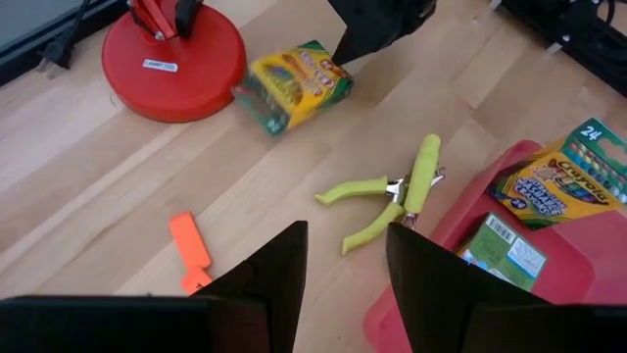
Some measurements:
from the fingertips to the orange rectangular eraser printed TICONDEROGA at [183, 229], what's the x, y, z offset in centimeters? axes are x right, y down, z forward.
(-13.3, 2.7, 18.4)

